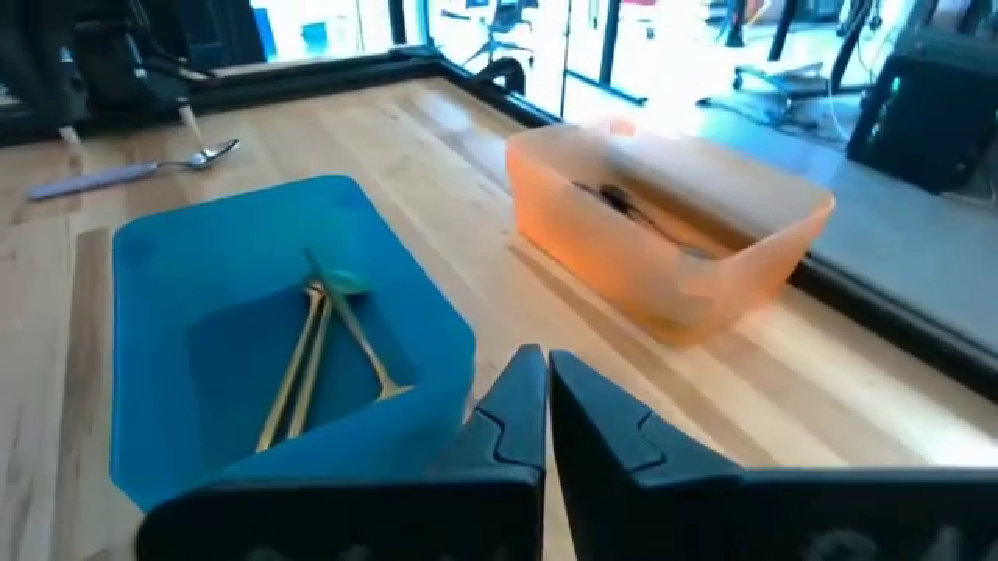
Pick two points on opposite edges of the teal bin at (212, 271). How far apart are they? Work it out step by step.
Physical size ≈ 13.4 cm
Edges: (115, 358), (457, 314)
Apparent size = √((457 - 115)² + (358 - 314)²) = 345 px
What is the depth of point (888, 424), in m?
0.252
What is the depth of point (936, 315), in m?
0.294
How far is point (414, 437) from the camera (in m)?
0.196
